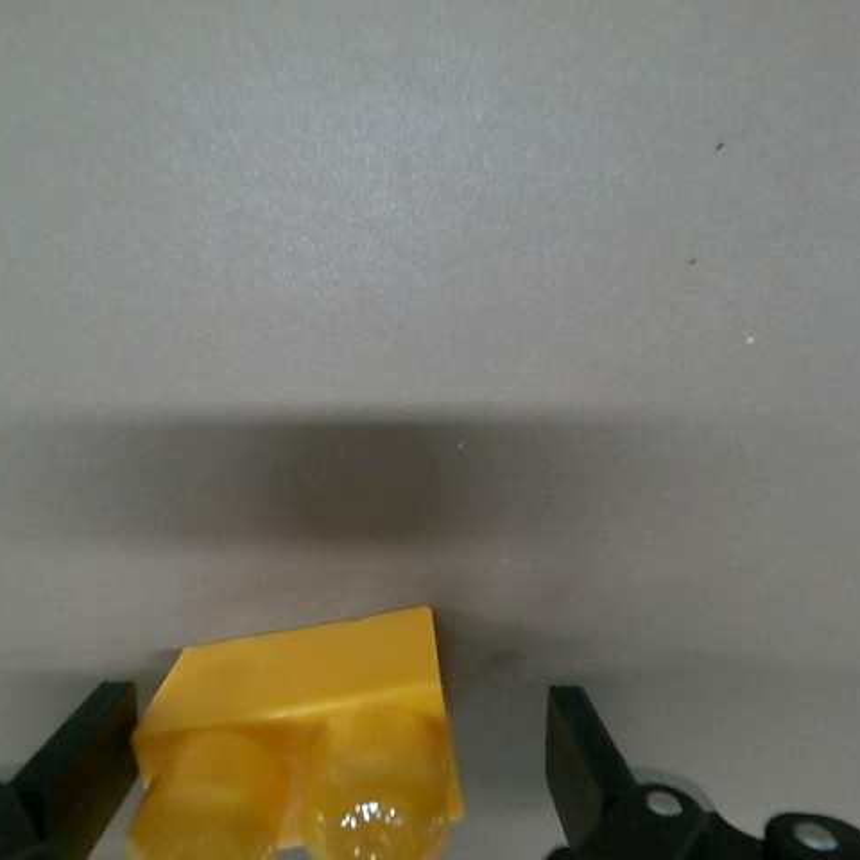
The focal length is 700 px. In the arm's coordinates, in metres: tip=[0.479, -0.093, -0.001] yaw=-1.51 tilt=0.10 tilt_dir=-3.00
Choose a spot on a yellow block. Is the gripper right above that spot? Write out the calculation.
Yellow block: at (303, 753)
Spot straight below the gripper: (345, 700)
Gap right in the image ≈ -0.006 m
Gap up in the image ≈ 0.007 m (measured parallel to the ground, though from here the point appears below the landing spot)
Image right, in the arm's axes = (cos(yaw), sin(yaw)) = (cos(-1.51), sin(-1.51)) = (0.061, -0.998)
Image up, in the arm's axes = (-sin(yaw), cos(yaw)) = (0.998, 0.061)
Move = gap right × image right + gap up × image up = -0.006 × (0.061, -0.998) + 0.007 × (0.998, 0.061) = (0.007, 0.006) m
New position = tip + move = (0.479, -0.093) + (0.007, 0.006) = (0.486, -0.087) m
Length of the move = √(0.007² + 0.006²) = 0.009 m
Lined up (within 0.02 m)? 0.009 < 0.02, so yes
